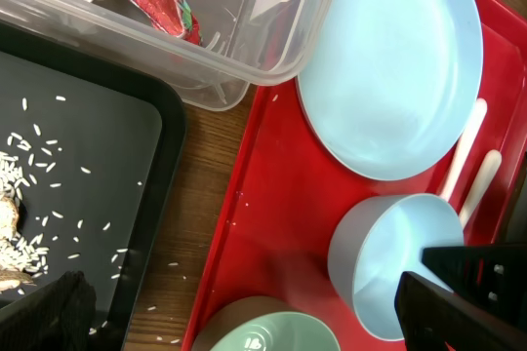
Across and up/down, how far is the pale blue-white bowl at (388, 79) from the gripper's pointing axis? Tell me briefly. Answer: The gripper should go 12.3 centimetres right and 2.8 centimetres up.
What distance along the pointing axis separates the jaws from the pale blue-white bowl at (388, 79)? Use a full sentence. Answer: Depth-wise, along the approach, the pale blue-white bowl at (388, 79) lies in front of the fingers by 20.8 centimetres.
